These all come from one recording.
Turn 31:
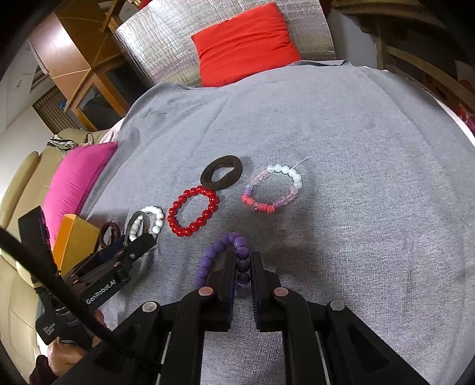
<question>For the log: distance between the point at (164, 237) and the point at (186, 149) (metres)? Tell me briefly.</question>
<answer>~0.166 m</answer>
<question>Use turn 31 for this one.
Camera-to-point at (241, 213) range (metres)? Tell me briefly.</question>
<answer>0.171 m from the camera.</answer>
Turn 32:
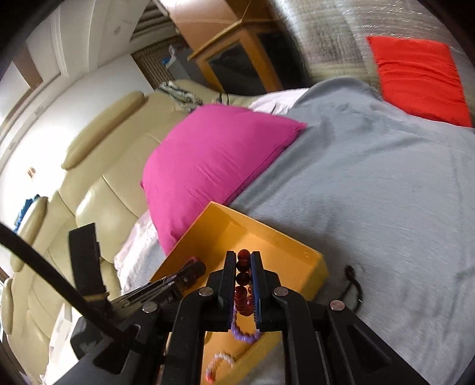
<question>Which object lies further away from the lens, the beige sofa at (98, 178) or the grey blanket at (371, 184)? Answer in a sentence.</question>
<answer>The farther one is the beige sofa.</answer>
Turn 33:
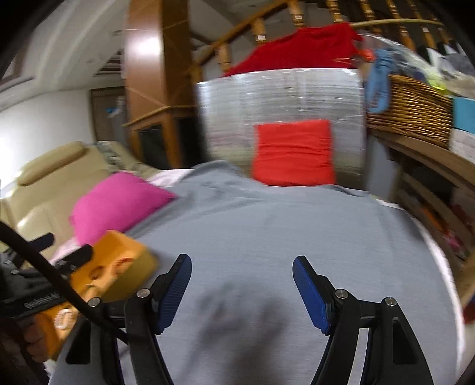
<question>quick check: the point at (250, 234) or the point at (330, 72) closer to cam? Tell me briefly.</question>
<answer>The point at (250, 234), by the look of it.</answer>
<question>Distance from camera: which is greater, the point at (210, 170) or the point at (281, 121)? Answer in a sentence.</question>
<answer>The point at (281, 121) sits farther back.</answer>
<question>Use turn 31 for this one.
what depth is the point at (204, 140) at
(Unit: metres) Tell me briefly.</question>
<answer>Roughly 0.279 m.</answer>
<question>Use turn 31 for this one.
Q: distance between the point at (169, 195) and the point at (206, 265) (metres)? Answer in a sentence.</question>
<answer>That's roughly 0.129 m.</answer>
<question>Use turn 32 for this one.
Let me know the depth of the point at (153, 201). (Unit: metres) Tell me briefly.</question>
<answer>Somewhere near 0.374 m.</answer>
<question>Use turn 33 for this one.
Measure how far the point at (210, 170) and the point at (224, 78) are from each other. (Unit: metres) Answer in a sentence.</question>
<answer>I get 0.604 m.</answer>
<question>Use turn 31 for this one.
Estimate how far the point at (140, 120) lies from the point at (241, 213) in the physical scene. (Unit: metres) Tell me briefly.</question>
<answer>Close to 0.537 m.</answer>
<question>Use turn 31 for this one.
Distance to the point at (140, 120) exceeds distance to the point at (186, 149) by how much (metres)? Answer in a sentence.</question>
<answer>Depth difference is 0.192 m.</answer>
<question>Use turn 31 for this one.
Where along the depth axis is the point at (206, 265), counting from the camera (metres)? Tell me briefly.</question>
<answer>Around 0.143 m.</answer>
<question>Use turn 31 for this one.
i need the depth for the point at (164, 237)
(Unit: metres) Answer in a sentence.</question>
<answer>The depth is 0.193 m.</answer>
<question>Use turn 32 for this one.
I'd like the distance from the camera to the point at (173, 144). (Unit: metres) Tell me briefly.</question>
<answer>Close to 0.418 m.</answer>
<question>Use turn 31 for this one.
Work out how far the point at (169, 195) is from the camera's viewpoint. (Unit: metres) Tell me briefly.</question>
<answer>Around 0.232 m.</answer>
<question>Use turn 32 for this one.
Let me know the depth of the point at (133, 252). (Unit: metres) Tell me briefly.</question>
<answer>Around 0.471 m.</answer>
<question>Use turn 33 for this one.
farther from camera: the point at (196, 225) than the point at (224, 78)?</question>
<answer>No</answer>
